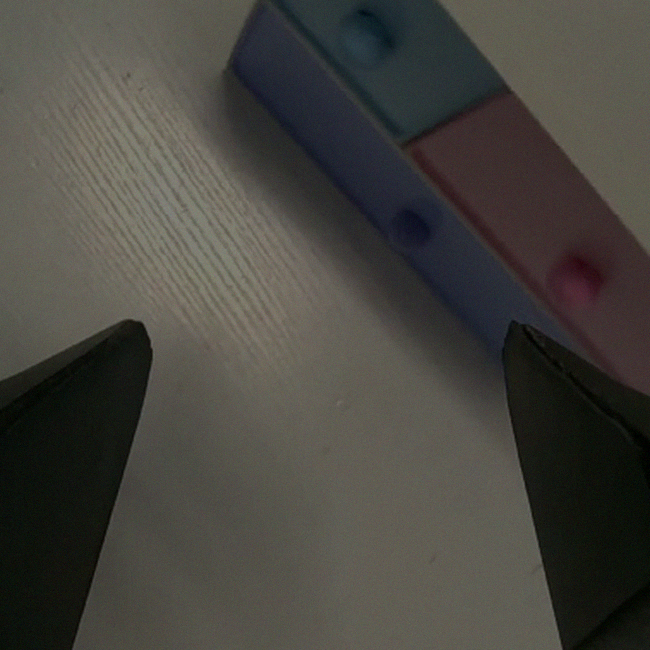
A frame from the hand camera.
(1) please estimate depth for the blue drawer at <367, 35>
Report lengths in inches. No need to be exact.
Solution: 8 inches
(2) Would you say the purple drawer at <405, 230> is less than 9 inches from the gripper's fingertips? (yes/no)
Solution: Yes
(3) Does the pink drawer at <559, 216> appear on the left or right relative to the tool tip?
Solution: Right
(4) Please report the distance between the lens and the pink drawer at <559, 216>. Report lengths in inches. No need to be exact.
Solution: 8 inches
